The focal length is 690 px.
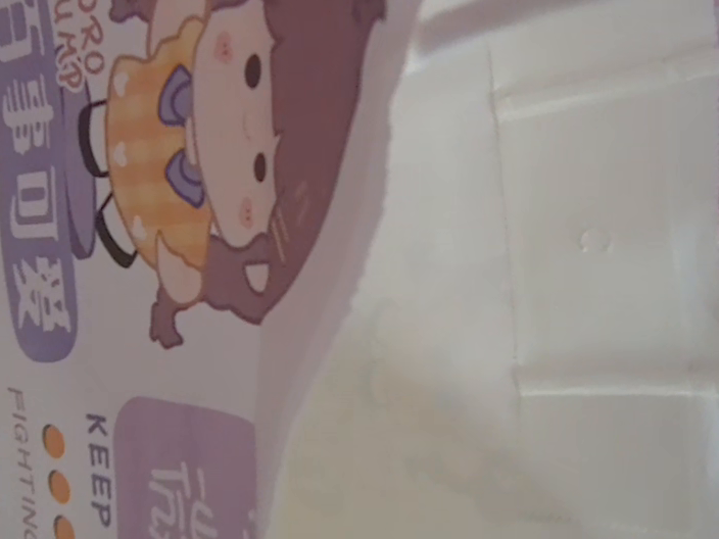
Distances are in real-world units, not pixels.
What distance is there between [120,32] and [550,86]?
12.5cm

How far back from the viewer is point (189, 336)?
10.3cm

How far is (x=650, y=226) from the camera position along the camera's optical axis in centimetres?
19.2

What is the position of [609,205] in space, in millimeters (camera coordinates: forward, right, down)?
(196, 65, -16)

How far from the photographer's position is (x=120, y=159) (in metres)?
0.113

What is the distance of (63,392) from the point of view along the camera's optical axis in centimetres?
13.2

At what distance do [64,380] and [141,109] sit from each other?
56 millimetres

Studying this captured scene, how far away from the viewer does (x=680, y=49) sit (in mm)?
184

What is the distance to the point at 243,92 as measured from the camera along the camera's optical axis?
0.301 ft

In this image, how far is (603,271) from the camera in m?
0.198

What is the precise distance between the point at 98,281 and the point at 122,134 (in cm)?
2.6

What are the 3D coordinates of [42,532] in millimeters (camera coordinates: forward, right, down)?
(144, -72, 55)

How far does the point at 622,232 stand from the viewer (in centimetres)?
19.5

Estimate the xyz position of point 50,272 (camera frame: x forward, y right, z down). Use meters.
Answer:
(0.130, -0.063, 0.000)

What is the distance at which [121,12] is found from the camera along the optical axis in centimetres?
10.9

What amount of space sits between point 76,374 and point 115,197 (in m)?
0.037

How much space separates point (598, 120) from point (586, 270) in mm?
38
